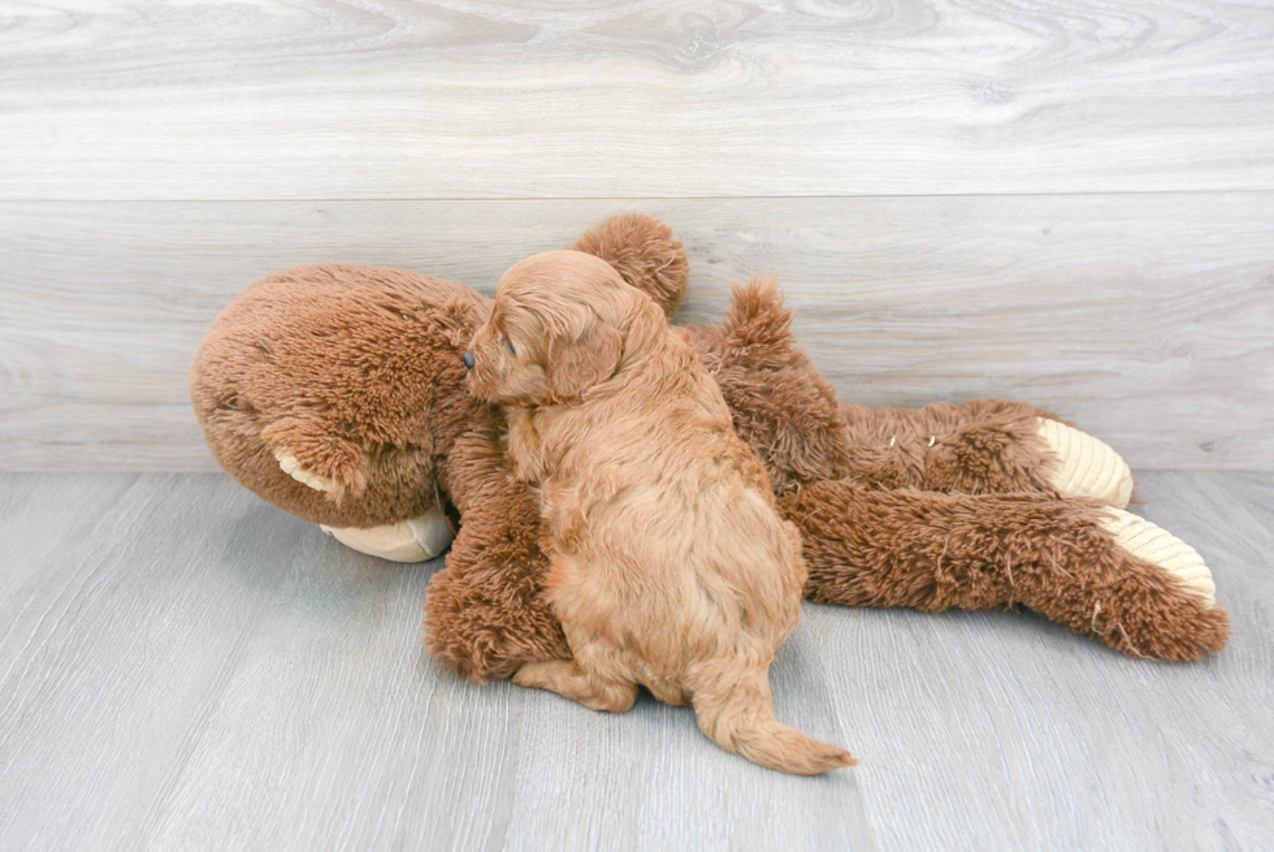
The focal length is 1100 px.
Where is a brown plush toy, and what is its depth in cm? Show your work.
Location: (837, 472)
Edge pixels: (198, 386), (1204, 566)
Size in the image = √((1204 - 198)² + (566 - 386)²) = 1022 px
True size ≈ 61.1 cm
Depth = focal length · true size / size in the image = 1100 · 61.1 / 1022 = 65.8 cm
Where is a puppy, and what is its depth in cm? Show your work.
Location: (644, 509)
Edge pixels: (534, 259), (757, 762)
Size in the image = √((757 - 534)² + (762 - 259)²) = 550 px
True size ≈ 28.5 cm
Depth = focal length · true size / size in the image = 1100 · 28.5 / 550 = 57.0 cm
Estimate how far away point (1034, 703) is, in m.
0.605
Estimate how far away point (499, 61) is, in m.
0.693
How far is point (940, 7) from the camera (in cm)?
68.1
